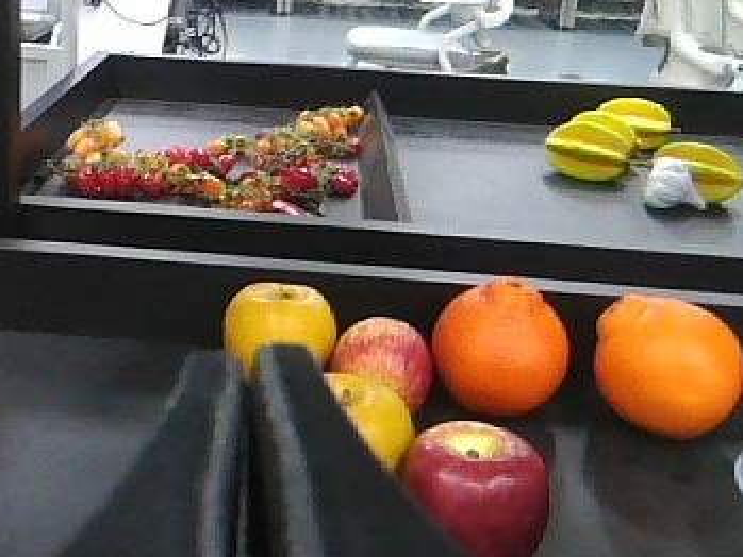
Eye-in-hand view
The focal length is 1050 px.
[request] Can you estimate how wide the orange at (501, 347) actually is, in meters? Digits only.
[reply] 0.092
